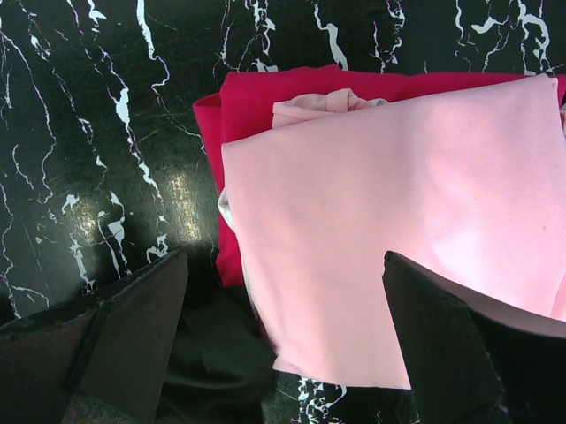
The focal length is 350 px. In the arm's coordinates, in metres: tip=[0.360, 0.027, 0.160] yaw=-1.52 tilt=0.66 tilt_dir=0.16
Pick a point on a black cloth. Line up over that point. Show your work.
Black cloth: pixel (218, 379)
Where the gripper would land: (294, 218)
Gap right in the picture ≈ -0.061 m
Gap up in the picture ≈ -0.136 m
Picture right, in the arm's axes = (cos(yaw), sin(yaw)) = (cos(-1.52), sin(-1.52)) = (0.051, -0.999)
Picture up, in the arm's axes = (-sin(yaw), cos(yaw)) = (0.999, 0.051)
Move = gap right × picture right + gap up × picture up = -0.061 × (0.051, -0.999) + (-0.136) × (0.999, 0.051) = (-0.139, 0.054) m
New position = tip + move = (0.360, 0.027) + (-0.139, 0.054) = (0.221, 0.081) m
Length of the move = √((-0.139)² + 0.054²) = 0.149 m
Lined up already (within 0.02 m)? 0.149 ≥ 0.02, so no
